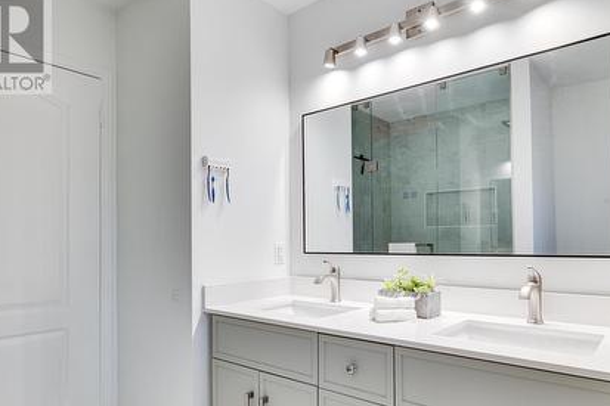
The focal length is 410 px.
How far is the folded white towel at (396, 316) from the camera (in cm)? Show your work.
Endpoints: (370, 315), (416, 316)
True size ≈ 19.0 cm
Size in the image = √((416 - 370)² + (316 - 315)²) = 46 px
Depth = focal length × true size / size in the image = 410 × 19.0 / 46 = 169.3 cm
